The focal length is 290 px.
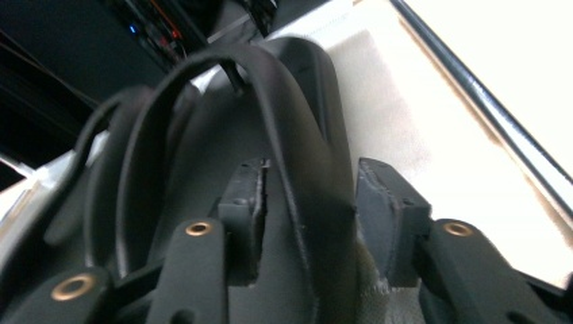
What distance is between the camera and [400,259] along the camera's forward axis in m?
0.07

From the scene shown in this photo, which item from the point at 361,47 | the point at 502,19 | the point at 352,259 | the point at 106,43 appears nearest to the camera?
the point at 352,259

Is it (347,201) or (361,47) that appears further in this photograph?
(361,47)

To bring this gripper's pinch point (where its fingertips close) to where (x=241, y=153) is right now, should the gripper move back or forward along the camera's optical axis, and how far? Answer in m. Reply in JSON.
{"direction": "forward", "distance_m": 0.064}

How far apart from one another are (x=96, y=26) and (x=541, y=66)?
1660 mm

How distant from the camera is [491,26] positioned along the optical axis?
15.9 centimetres

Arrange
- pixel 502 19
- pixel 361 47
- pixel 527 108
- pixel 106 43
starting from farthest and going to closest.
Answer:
1. pixel 106 43
2. pixel 361 47
3. pixel 502 19
4. pixel 527 108

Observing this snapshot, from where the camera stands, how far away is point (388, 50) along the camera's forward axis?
0.19m

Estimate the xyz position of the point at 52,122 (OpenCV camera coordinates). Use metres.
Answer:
(-0.951, -0.167, 1.184)

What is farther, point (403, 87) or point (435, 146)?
point (403, 87)

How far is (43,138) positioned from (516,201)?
1.57 meters

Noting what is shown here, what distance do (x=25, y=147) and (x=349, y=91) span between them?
1542mm

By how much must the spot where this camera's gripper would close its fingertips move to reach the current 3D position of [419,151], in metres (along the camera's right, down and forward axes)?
(0.053, -0.013, 0.022)

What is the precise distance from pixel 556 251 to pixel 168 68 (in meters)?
1.77

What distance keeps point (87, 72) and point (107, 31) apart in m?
0.21

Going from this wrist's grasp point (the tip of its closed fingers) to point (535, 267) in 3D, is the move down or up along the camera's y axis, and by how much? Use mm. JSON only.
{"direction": "down", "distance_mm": 24}

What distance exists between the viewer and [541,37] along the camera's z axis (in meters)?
0.14

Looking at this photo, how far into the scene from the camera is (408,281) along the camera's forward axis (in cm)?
7.4

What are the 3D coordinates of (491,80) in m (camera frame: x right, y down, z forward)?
(0.098, -0.040, 0.139)

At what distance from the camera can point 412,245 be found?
0.233 feet

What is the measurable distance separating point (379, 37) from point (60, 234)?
256 mm

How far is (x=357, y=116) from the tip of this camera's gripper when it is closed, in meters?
0.07

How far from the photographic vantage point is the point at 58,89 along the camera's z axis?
1.29 metres

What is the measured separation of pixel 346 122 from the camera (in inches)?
6.70

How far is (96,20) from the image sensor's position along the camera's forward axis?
132.6 centimetres

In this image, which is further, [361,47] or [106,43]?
[106,43]

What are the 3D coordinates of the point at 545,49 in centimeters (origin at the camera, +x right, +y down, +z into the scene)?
(11.9, -5.2, 13.4)
